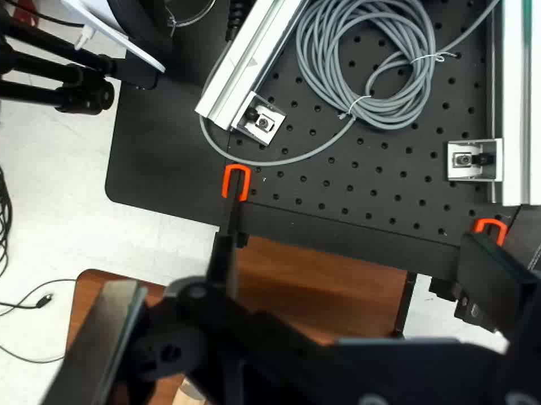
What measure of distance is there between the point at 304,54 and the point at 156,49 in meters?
0.145

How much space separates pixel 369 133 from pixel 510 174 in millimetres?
135

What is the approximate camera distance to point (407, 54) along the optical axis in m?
0.397

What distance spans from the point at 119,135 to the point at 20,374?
129.0cm

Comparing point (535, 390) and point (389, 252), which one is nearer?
point (535, 390)

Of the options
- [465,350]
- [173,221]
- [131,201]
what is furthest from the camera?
[173,221]

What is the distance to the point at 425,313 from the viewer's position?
1.052m

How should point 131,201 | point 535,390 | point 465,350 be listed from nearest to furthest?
point 535,390 < point 465,350 < point 131,201

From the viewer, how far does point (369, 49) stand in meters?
0.410

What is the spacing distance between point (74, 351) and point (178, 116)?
1.286ft

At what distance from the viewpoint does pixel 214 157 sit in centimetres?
45.3

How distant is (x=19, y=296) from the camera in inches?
53.13

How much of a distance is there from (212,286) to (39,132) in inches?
54.01

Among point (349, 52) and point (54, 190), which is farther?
point (54, 190)

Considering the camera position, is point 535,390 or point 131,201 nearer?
point 535,390

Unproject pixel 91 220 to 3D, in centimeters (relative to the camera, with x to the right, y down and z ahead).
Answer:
(-54.6, 5.6, 127.5)

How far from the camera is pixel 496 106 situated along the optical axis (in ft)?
1.244

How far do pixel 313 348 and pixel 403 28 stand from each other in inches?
15.14

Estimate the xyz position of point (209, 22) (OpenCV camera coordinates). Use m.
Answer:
(-0.065, -0.192, 0.441)

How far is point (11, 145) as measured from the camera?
4.270 ft

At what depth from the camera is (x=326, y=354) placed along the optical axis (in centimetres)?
8.4

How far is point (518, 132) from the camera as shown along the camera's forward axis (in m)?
0.371

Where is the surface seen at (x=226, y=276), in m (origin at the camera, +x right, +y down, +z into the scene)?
(-0.013, 0.023, 0.127)
